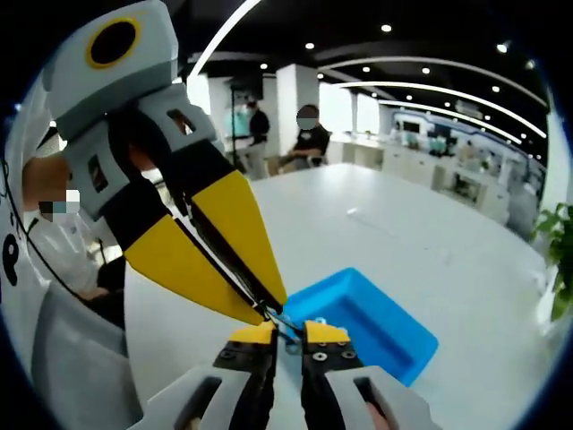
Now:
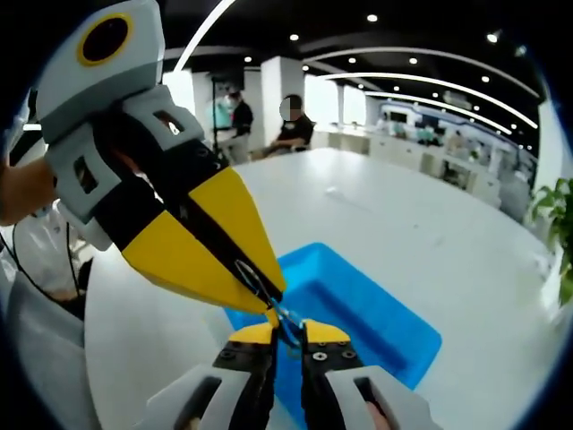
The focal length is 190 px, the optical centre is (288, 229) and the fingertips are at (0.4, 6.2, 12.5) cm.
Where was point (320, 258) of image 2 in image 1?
[351, 280]
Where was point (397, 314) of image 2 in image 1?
[407, 323]
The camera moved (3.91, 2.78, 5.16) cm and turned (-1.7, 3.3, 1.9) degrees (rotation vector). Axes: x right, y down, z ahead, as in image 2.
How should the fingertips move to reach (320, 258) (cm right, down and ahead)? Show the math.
Same point in image 1: (351, 280)
Lens distortion: too large to triangulate
Depth by eye: about 20.8 cm
Right of the camera = (x - centre x) * depth / focal length = (320 - 288) * 20.8 / 190 = 3.5 cm
Down from the camera = (y - centre y) * depth / focal length = (258 - 229) * 20.8 / 190 = 3.2 cm
Offset = (right, down, depth) - fingertips = (3.5, 3.2, 20.8) - (0.4, 6.2, 12.5) = (3.1, -3.0, 8.3) cm
Would closing now pinch that exact spot? no
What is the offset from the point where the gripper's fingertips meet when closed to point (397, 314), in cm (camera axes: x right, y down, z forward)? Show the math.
Same point in image 1: (407, 323)
Lens distortion: too large to triangulate
Depth by eye: about 13.2 cm
Right of the camera: about 9.4 cm
Down from the camera: about 7.3 cm
Offset = (right, down, depth) - fingertips = (9.4, 7.3, 13.2) - (0.4, 6.2, 12.5) = (9.0, 1.1, 0.7) cm
Would closing now pinch that exact spot? no
